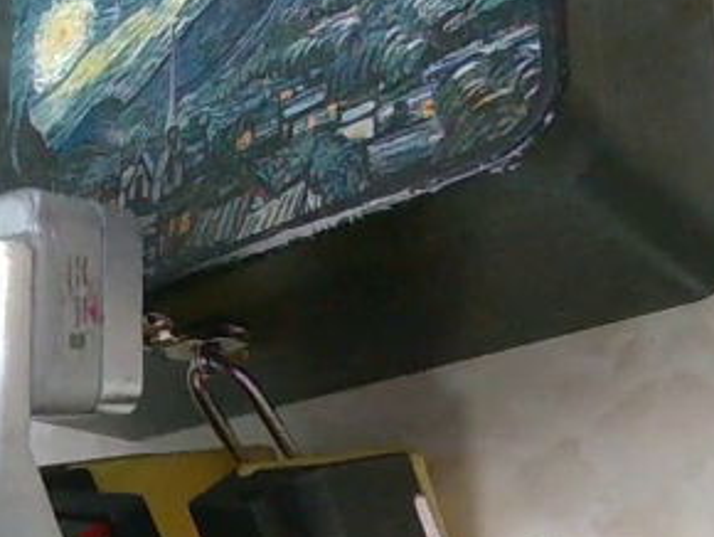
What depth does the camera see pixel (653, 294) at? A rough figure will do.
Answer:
9 inches
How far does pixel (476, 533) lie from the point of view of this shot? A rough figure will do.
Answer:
10 inches
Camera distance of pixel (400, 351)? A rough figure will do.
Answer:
10 inches
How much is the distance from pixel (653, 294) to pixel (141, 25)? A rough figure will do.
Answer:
6 inches
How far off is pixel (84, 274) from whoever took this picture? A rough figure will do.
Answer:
8 inches
